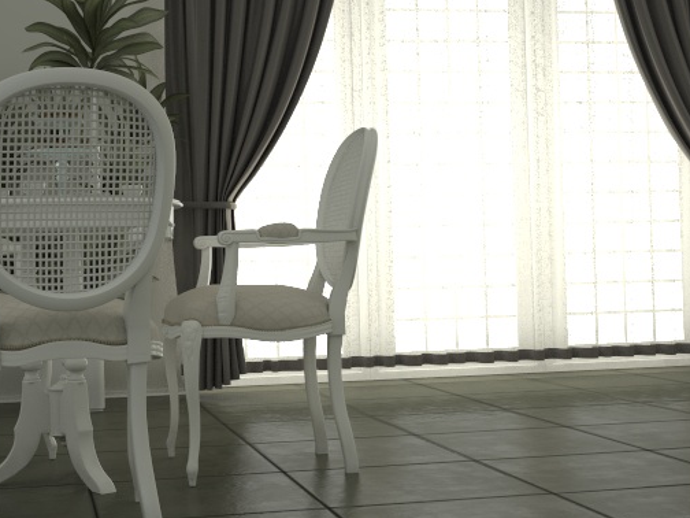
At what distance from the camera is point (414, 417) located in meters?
4.94

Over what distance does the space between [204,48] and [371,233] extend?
1.27 metres

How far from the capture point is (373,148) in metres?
3.67

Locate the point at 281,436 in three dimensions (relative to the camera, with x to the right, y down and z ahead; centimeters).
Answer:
(-24, 65, 445)

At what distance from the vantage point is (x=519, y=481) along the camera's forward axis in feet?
11.3

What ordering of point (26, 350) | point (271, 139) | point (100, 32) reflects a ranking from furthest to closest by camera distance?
point (271, 139)
point (100, 32)
point (26, 350)

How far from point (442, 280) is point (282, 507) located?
3.26m

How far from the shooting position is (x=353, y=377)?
6.52 meters

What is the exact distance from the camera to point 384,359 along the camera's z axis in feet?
20.5

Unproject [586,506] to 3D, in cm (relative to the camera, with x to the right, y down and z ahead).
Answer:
(61, 62, 309)

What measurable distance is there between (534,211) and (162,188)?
13.1 feet

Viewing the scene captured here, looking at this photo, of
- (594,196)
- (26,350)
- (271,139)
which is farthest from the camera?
(594,196)

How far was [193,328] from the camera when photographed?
3451 mm

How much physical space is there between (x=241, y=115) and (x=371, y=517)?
3280mm

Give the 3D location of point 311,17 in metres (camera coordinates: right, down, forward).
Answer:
(-0.17, -1.19, 5.95)

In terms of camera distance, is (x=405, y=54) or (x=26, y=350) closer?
(x=26, y=350)

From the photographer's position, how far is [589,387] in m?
5.97

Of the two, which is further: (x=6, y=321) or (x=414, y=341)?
(x=414, y=341)

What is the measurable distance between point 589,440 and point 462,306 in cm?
218

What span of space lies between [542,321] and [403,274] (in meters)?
0.78

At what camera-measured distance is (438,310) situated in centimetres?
628

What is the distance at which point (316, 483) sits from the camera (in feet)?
11.4

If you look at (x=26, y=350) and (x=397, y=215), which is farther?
(x=397, y=215)
